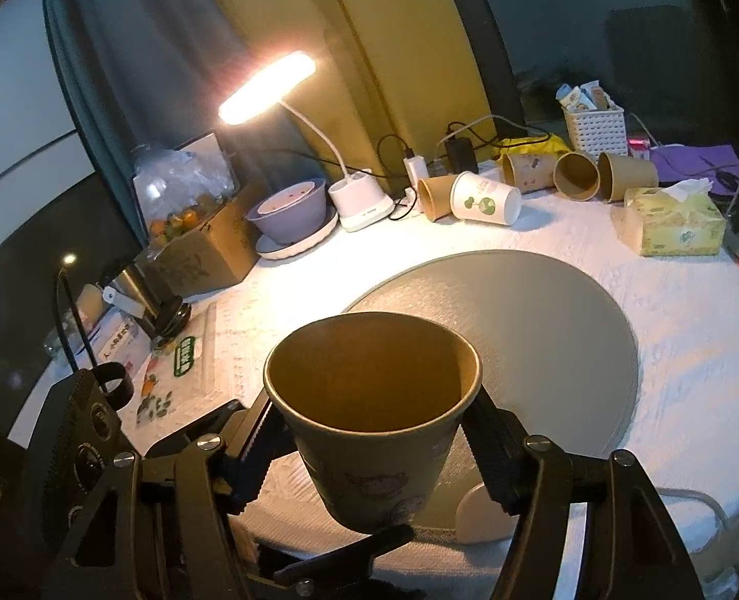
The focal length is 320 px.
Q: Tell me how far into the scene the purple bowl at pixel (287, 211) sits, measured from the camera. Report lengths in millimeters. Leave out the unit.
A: 509
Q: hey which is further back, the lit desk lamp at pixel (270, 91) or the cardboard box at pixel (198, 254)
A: cardboard box
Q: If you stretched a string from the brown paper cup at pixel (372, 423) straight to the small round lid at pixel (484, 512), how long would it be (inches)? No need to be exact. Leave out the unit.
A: 4
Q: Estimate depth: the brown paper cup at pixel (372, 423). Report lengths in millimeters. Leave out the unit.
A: 139
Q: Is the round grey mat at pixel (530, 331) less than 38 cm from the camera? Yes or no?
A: yes
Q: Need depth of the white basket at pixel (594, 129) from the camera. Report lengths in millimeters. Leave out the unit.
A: 342
